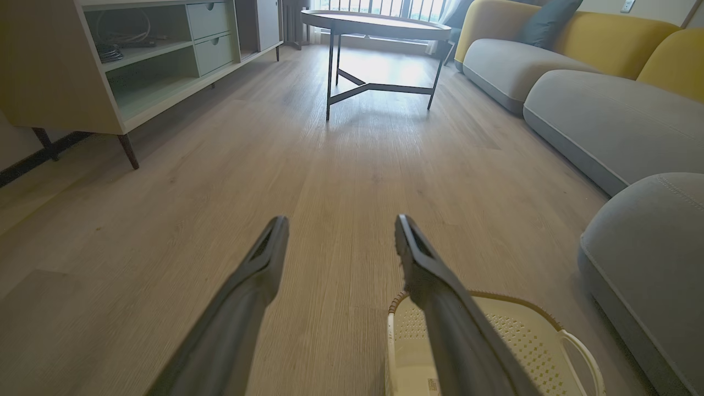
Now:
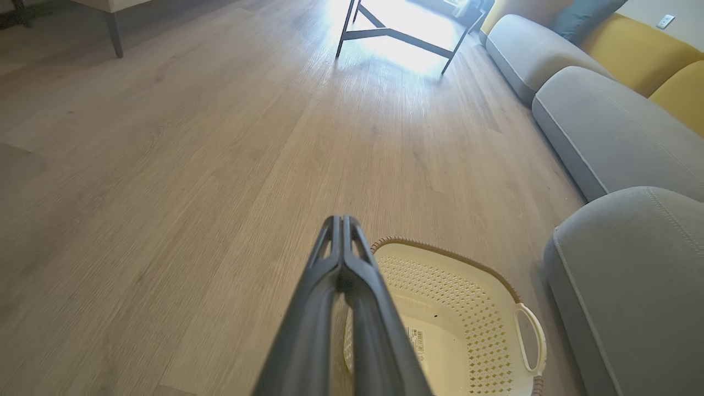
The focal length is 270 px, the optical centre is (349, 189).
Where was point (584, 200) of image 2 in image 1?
[605, 195]
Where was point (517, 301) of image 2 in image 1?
[558, 329]
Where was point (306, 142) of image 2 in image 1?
[313, 207]
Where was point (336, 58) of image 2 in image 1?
[327, 121]
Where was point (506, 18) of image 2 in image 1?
[475, 44]
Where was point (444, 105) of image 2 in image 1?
[437, 137]
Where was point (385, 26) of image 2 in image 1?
[365, 83]
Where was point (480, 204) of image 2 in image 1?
[498, 227]
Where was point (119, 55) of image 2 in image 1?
[135, 167]
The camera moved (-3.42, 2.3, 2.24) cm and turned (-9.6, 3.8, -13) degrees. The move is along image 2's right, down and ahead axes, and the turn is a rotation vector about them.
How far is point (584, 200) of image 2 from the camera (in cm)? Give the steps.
In image 1: (605, 195)
Lens distortion: too large to triangulate
Depth by eye ≈ 109.5 cm
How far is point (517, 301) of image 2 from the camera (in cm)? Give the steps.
In image 1: (558, 329)
Lens distortion: too large to triangulate
Depth by eye ≈ 45.9 cm
